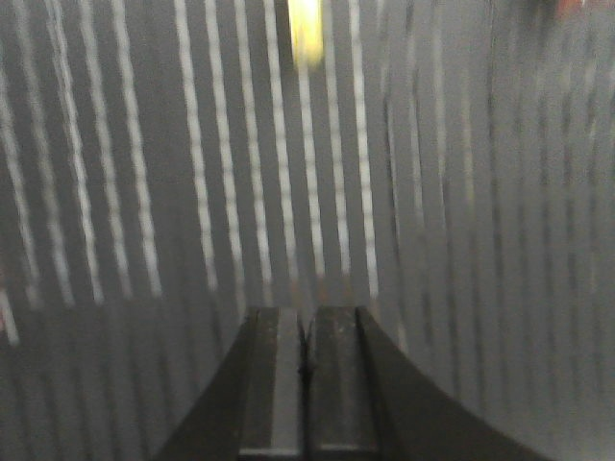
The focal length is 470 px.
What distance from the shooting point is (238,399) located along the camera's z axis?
77 millimetres

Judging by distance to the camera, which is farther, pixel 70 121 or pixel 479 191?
pixel 479 191

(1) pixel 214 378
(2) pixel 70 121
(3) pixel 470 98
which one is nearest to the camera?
(1) pixel 214 378

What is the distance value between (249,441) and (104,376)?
247 millimetres

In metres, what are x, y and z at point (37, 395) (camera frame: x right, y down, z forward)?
(-0.155, 0.103, 0.278)

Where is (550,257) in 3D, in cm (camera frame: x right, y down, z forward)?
(15.4, 2.6, 30.7)

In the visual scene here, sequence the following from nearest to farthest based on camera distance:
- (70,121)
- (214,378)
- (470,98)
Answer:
(214,378) < (70,121) < (470,98)

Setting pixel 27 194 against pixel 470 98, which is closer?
pixel 27 194

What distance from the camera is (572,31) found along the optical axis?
29.4 cm

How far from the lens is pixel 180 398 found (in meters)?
0.286

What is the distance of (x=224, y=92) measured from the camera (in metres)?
0.271

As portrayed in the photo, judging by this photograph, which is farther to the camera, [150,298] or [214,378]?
[150,298]

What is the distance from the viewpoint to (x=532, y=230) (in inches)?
11.99

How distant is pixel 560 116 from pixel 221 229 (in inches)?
8.60

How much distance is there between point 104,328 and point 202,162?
0.112 m

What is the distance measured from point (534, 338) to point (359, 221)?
5.45 inches

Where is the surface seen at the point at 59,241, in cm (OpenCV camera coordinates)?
(-13.9, 1.4, 26.9)

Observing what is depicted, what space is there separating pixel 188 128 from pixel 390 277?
0.148 metres

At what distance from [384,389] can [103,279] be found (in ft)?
0.779

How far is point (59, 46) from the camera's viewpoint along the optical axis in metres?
0.258

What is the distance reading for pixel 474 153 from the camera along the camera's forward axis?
0.293 metres

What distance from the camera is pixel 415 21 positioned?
0.921 ft

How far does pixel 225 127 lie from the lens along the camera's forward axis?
27.3 cm
